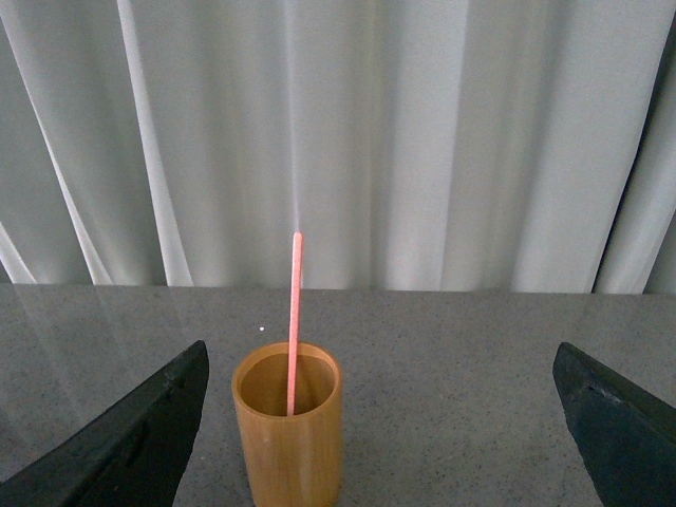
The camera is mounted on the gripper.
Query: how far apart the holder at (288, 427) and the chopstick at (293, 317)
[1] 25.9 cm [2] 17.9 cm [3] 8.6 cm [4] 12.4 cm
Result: 3
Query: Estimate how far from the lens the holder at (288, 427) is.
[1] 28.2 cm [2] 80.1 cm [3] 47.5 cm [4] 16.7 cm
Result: 1
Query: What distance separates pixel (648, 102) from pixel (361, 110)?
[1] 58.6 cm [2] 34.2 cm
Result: 2
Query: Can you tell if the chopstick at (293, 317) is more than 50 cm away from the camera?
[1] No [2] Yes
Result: 1
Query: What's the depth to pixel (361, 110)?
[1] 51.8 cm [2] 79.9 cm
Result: 1
